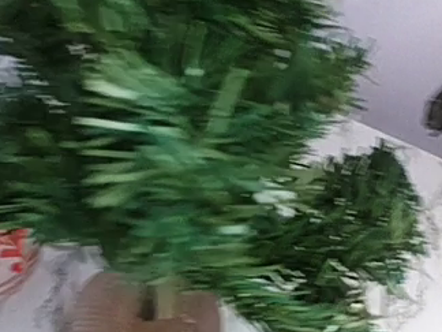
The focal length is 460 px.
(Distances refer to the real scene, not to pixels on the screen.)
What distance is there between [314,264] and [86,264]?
0.849 feet

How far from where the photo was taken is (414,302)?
15.75 inches

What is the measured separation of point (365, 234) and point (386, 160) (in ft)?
0.152

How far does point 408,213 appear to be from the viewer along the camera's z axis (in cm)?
20.3

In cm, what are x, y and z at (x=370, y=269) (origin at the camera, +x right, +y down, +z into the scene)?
(6.7, 4.6, 19.5)

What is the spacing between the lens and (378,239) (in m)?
0.195

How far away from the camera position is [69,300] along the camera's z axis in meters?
0.364

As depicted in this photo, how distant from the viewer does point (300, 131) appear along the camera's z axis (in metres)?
0.150

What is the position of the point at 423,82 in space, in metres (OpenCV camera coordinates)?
(0.303, -0.131, 0.644)

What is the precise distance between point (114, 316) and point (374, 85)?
0.547m

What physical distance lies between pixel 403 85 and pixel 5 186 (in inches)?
25.01

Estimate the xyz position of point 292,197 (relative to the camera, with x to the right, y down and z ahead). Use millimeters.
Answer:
(34, 15, 219)

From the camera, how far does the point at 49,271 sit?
0.383m

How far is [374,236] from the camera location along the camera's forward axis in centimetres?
19.6

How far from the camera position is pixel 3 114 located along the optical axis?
157 millimetres

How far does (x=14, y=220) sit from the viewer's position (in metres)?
0.155

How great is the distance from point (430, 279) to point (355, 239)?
0.286 metres

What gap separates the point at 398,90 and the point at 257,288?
0.583m
